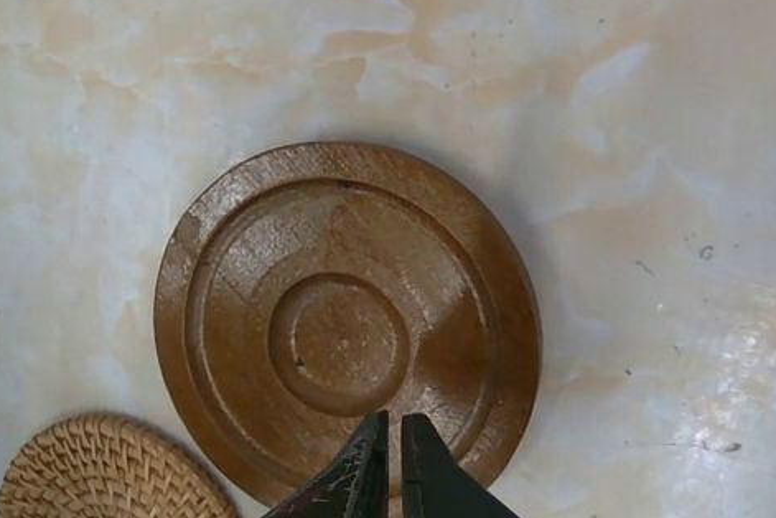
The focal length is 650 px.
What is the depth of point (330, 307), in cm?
17.4
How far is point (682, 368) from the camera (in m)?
0.162
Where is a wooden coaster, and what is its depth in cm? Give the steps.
Location: (336, 286)
Edge pixels: (157, 337), (533, 300)
Span in pixels = sqrt((533 - 157)**2 + (337 - 300)**2) = 378 px
Physical span ~ 10.6 cm
Depth = focal length * physical span / span in pixels = 650 * 10.6 / 378 = 18.2 cm
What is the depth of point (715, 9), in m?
0.140
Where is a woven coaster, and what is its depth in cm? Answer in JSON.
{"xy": [99, 480], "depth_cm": 21.2}
